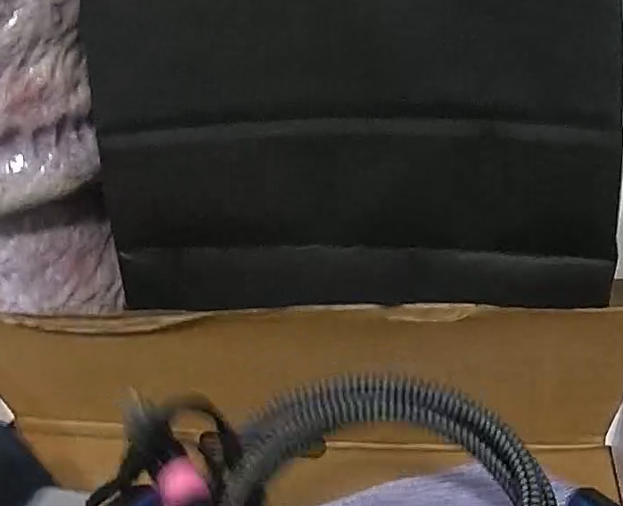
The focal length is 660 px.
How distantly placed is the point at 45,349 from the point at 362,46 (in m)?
0.197

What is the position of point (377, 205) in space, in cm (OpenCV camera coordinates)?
(3.0, -2.2, 30.8)

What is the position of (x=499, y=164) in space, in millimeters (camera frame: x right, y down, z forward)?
(81, -40, 281)

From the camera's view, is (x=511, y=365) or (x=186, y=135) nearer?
(x=511, y=365)

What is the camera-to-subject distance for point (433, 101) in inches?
11.03

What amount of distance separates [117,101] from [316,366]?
16.7 centimetres

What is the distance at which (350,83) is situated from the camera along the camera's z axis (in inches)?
11.37

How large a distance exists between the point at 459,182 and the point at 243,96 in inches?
4.19

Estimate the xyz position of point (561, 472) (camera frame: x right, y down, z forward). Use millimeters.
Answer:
(101, 88, 244)

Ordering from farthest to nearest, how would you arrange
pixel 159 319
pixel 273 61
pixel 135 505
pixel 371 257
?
1. pixel 371 257
2. pixel 273 61
3. pixel 159 319
4. pixel 135 505

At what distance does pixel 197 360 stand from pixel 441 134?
14.3 centimetres

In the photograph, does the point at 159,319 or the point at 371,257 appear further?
the point at 371,257

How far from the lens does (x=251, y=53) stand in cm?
29.5

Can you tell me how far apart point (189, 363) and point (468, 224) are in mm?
139

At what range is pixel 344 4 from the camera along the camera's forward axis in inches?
10.83

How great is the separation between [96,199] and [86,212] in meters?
0.010

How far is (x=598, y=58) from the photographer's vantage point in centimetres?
24.3

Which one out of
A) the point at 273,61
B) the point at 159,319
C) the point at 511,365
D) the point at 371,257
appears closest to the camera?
the point at 511,365

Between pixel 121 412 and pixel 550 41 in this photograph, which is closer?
pixel 550 41

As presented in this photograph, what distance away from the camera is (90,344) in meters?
0.282

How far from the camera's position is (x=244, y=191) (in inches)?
12.65

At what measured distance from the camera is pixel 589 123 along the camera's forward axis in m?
0.257

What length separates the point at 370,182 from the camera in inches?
11.99
